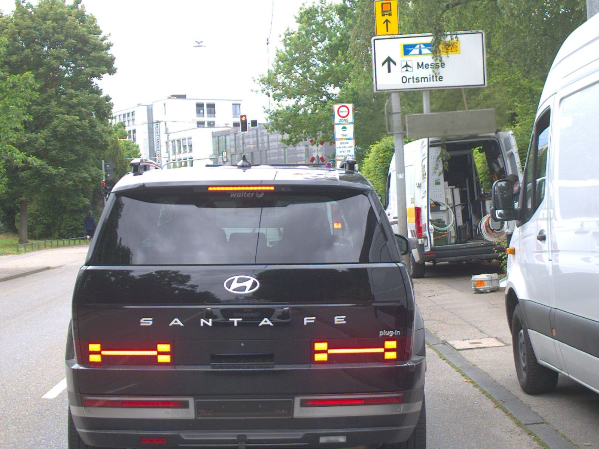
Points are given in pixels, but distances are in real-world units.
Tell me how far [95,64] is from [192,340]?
54.1 meters

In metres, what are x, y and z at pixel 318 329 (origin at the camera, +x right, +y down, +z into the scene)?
(0.09, 0.48, 5.97)

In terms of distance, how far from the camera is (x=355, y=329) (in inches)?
235

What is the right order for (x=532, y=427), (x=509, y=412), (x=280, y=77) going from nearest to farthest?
(x=532, y=427), (x=509, y=412), (x=280, y=77)

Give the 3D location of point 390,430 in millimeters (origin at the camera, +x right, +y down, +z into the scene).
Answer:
(431, 971, 6090)

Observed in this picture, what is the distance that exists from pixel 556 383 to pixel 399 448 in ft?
11.9

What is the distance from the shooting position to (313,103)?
203 ft

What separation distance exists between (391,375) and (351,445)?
14.7 inches

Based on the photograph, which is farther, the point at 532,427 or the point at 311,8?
the point at 311,8

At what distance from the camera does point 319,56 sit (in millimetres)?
61933

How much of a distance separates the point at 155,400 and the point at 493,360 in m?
6.66

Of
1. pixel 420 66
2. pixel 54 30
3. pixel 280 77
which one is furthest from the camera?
pixel 280 77

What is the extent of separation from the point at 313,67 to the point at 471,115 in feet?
138

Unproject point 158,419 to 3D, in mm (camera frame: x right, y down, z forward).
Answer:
(-660, 907, 6011)

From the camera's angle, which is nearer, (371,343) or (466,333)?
(371,343)

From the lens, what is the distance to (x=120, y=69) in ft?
198

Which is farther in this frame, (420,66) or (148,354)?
(420,66)

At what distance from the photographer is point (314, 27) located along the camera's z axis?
201 ft

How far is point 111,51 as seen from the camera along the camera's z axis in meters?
59.4

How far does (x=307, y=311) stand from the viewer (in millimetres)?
6020

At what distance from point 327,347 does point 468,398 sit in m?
4.42

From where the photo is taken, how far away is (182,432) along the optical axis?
6.00 metres

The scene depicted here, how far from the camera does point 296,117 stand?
63.7 metres
